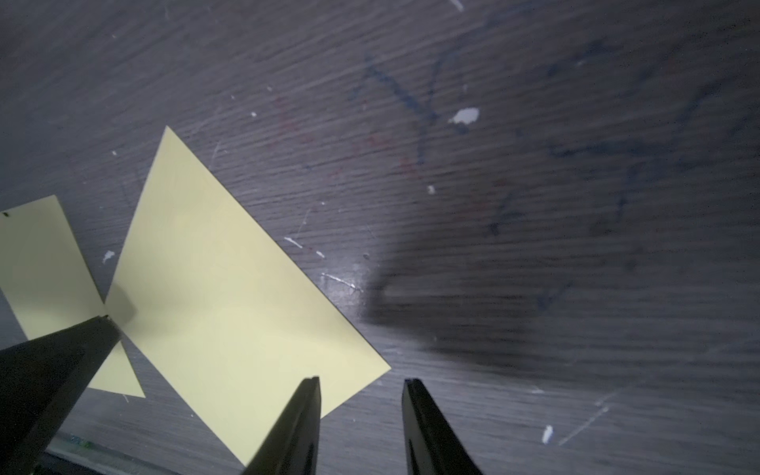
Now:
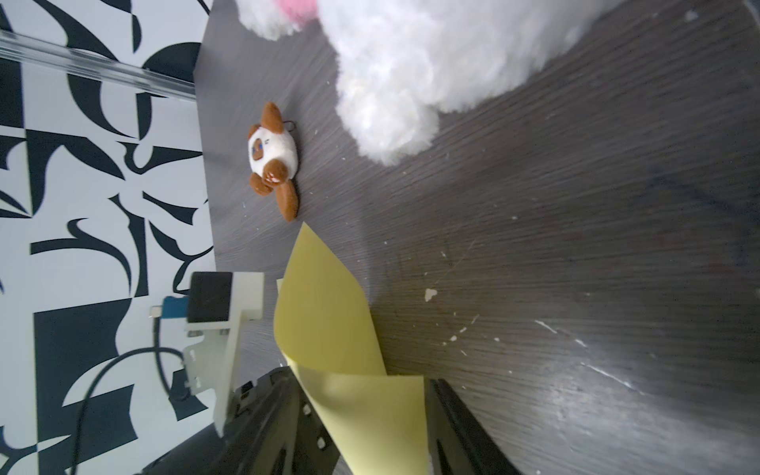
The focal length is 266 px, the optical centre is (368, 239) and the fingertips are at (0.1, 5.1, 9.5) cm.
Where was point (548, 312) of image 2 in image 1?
[295, 226]
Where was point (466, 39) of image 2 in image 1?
out of view
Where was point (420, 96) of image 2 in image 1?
out of view
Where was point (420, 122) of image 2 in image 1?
out of view
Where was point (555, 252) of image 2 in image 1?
[295, 157]
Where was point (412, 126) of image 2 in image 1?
out of view
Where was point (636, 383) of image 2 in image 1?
[358, 283]
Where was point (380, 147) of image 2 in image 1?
out of view
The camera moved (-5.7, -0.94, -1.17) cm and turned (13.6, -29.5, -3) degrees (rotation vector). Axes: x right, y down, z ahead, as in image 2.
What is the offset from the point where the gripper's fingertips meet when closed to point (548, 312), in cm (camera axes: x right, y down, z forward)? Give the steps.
Same point in image 1: (295, 226)
Lens distortion: small
With the camera's turn undone = (295, 226) rotated by (-13.6, 29.5, 3) degrees = (435, 291)
Disparity in x = 435 - 548 = -113 px
Pixels from centre = 435 - 368 = 67 px
Depth = (focal length * move right - pixels from centre * move ahead) / disparity = (266 * (-5.7) - 67 * (-1.17)) / (-113) = (-1516.2 - (-78.39)) / (-113) = -1437.81 / (-113) = 12.7 cm
Right of the camera: about 8.7 cm
Down from the camera: about 3.2 cm
Offset = (right, down, depth) - fingertips = (8.7, 3.2, 12.7) - (0.1, 5.1, 9.5) = (8.6, -1.9, 3.2) cm
Between the fingers? no
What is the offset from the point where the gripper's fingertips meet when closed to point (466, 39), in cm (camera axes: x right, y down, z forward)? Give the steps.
Same point in image 1: out of view, so can't triangulate
Depth by eye: about 7.8 cm
Right of the camera: about 2.9 cm
Down from the camera: about -5.4 cm
Offset = (right, down, depth) - fingertips = (2.9, -5.4, 7.8) - (0.1, 5.1, 9.5) = (2.8, -10.5, -1.7) cm
Between the fingers? no
